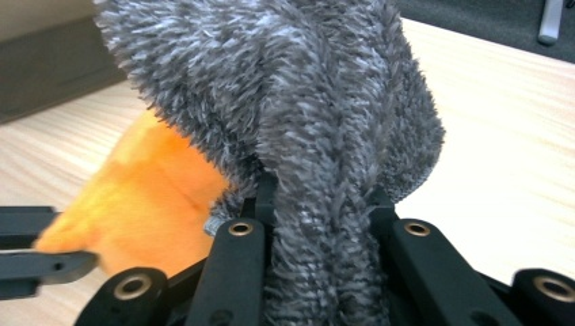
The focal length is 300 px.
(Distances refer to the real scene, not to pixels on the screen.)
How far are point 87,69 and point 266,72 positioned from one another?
26.4 centimetres

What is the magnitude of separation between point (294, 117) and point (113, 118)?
255 millimetres

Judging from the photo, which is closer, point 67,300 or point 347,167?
point 347,167

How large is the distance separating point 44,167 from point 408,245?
293mm

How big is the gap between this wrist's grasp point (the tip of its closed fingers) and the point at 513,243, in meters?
0.197

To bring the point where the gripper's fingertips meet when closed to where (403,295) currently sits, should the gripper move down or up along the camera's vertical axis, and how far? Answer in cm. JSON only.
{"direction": "down", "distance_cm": 2.3}

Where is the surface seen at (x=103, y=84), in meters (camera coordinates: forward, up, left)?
(0.285, 0.076, 0.178)

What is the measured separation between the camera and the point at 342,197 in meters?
0.073

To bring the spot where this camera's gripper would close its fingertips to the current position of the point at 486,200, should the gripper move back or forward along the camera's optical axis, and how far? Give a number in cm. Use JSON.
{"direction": "forward", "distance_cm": 12.1}

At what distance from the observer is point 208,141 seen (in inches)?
3.40

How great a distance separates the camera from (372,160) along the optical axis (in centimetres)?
7.7

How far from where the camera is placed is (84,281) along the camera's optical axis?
0.664 feet

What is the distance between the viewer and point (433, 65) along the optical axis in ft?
1.007

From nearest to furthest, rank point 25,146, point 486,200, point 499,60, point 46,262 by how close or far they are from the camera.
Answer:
point 46,262, point 486,200, point 25,146, point 499,60

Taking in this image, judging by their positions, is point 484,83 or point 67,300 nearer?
point 67,300

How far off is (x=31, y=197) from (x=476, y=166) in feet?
1.193

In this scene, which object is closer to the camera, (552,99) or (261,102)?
(261,102)

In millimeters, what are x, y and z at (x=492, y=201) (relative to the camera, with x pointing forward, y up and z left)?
(232, -31, -164)

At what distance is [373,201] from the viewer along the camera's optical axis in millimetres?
78

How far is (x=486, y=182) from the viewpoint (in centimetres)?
24.1

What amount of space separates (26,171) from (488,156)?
0.391 metres

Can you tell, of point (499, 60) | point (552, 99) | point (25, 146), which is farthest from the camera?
point (499, 60)

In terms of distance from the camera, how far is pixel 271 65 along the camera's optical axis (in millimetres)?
77

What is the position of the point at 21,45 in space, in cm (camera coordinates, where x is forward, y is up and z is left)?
(22.4, 9.0, 20.3)

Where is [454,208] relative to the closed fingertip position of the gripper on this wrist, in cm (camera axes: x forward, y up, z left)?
(11.7, -2.9, -12.3)

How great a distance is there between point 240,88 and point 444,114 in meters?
0.253

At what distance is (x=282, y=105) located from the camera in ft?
0.248
